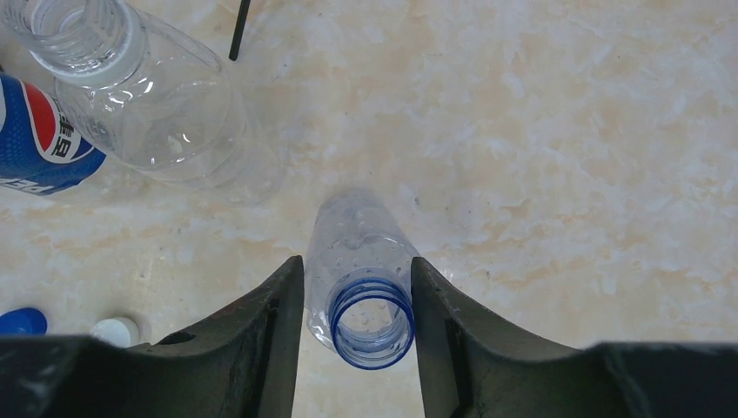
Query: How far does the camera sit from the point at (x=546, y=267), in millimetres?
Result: 314 mm
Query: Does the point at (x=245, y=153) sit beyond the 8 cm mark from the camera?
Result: yes
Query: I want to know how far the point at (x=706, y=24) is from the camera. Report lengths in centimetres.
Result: 34.3 cm
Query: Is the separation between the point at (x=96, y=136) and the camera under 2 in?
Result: no
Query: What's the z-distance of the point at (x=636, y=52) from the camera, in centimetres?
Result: 33.7 cm
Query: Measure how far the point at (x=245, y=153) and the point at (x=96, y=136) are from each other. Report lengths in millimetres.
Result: 74 mm
